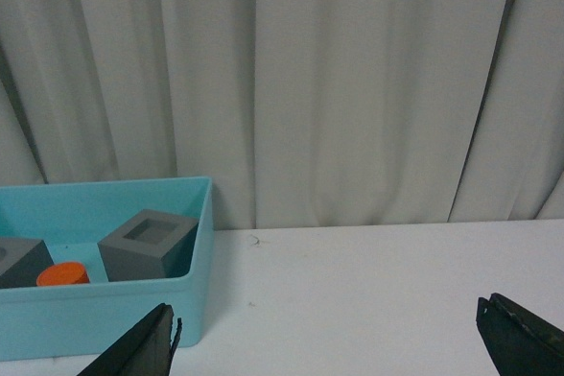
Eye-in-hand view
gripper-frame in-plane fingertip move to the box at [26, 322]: Left by 25.8 centimeters / down by 20.0 centimeters.
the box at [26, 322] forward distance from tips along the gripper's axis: 19.3 centimeters.
